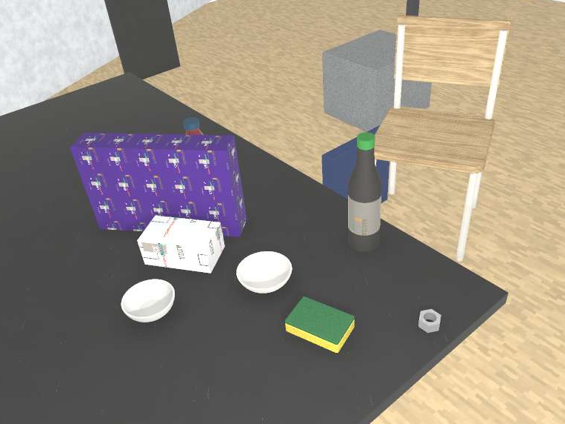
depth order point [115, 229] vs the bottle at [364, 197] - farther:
Point [115, 229].
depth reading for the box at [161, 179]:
1.005 metres.
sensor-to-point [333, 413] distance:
0.736 metres.
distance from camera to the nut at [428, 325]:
0.826 metres.
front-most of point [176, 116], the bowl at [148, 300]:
The bowl at [148, 300].
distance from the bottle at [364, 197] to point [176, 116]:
0.788 metres.
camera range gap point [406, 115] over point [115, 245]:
1.178 metres.
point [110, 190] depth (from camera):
1.046 metres.
